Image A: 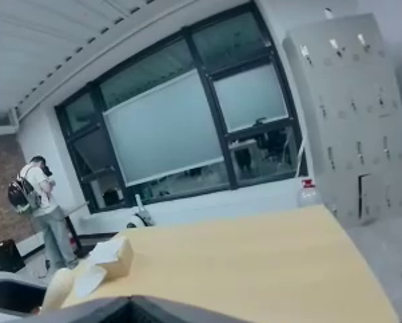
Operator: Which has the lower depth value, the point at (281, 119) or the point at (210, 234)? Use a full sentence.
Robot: Of the point at (281, 119) and the point at (210, 234), the camera is closer to the point at (210, 234).
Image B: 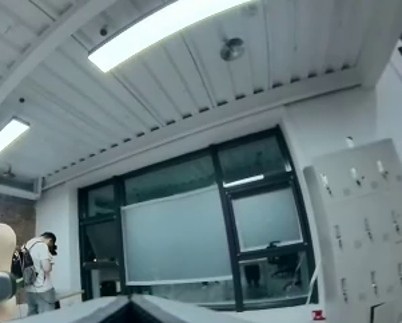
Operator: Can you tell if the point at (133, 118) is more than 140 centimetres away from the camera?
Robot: Yes
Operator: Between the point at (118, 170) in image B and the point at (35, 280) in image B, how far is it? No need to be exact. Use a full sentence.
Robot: The estimated distance from the point at (118, 170) in image B to the point at (35, 280) in image B is 210 centimetres.
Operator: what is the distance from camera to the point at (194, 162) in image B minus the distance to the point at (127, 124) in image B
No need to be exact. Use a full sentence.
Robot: The offset in depth of the point at (194, 162) in image B relative to the point at (127, 124) in image B is 49 centimetres.
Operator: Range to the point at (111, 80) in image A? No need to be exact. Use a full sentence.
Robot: The point at (111, 80) in image A appears at a camera distance of 296 centimetres.
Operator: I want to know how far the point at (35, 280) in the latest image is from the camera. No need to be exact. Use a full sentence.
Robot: The estimated depth of the point at (35, 280) in the latest image from the camera is 144 centimetres.
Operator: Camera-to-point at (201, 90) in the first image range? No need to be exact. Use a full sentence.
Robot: In camera coordinates, the point at (201, 90) in the first image has a depth of 273 centimetres.
